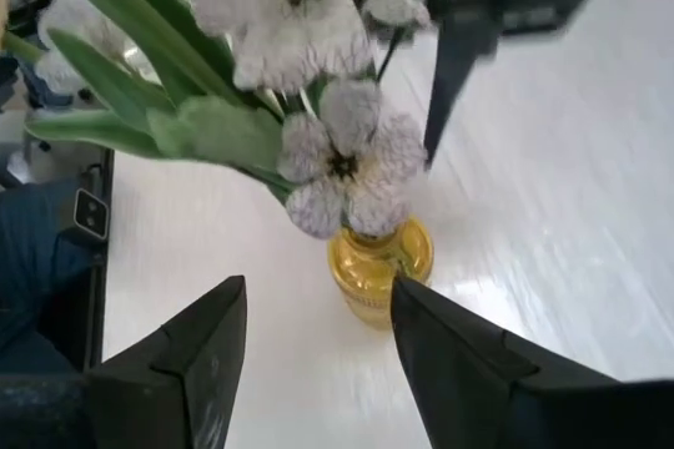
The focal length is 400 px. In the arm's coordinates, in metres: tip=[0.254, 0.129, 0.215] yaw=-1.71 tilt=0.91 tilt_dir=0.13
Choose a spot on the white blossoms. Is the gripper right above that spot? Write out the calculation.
White blossoms: at (346, 155)
Spot straight below the gripper: (395, 389)
Error right in the image ≈ 0.013 m (measured parallel to the ground, though from here the point appears left of the landing spot)
Error up in the image ≈ 0.022 m
Image right, in the arm's axes = (cos(yaw), sin(yaw)) = (cos(-1.71), sin(-1.71)) = (-0.139, -0.990)
Image up, in the arm's axes = (-sin(yaw), cos(yaw)) = (0.990, -0.139)
Move = error right × image right + error up × image up = 0.013 × (-0.139, -0.990) + 0.022 × (0.990, -0.139) = (0.020, -0.016) m
Goal = tip + move = (0.254, 0.129) + (0.020, -0.016) = (0.274, 0.113) m
Distance to move = √(0.020² + (-0.016)²) = 0.026 m
Lined up (within 0.02 m)? 0.026 ≥ 0.02, so no
